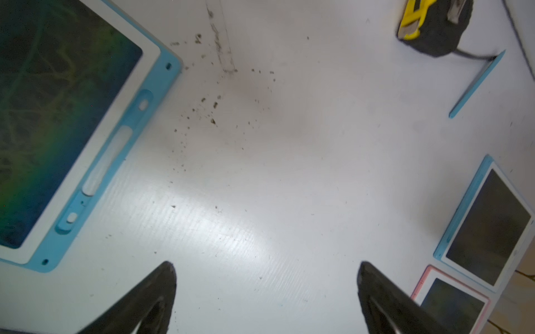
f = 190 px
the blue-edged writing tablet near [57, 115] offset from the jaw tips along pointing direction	7.1 cm
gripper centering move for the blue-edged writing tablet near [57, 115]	left 14.8 cm and up 5.8 cm
